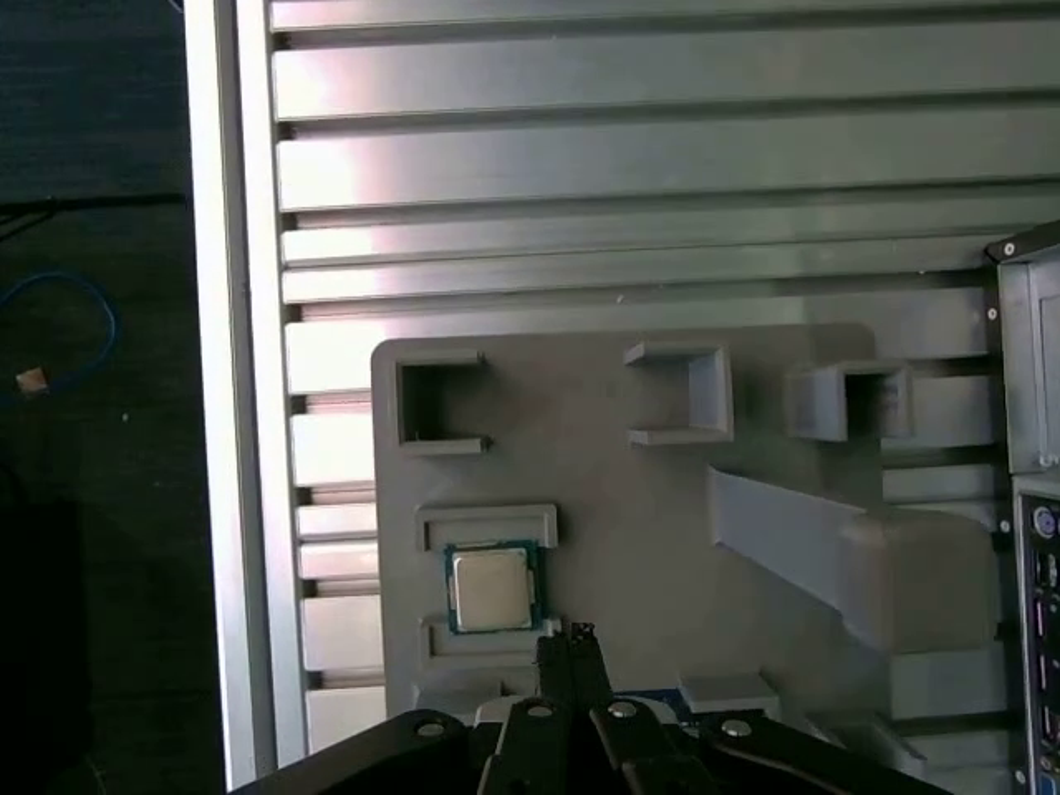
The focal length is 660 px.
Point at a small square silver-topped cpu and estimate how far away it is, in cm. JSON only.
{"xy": [491, 592], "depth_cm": 26.2}
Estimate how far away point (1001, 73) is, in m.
0.291
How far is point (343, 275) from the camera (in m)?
0.283
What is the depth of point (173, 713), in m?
1.112
